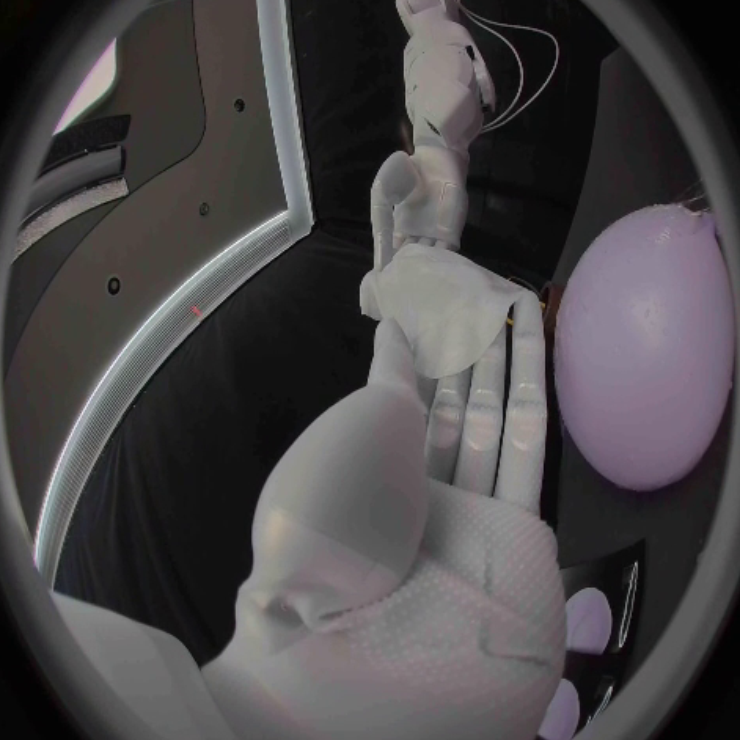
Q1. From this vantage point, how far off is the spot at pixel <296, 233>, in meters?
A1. 1.580 m

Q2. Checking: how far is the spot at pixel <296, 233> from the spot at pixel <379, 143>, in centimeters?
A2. 91.3 cm

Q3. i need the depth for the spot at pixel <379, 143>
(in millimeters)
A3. 977 mm

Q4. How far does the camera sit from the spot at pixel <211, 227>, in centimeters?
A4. 97.7 cm

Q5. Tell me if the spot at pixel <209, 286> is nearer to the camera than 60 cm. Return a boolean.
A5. false

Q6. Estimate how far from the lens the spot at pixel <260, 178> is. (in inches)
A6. 43.6 in

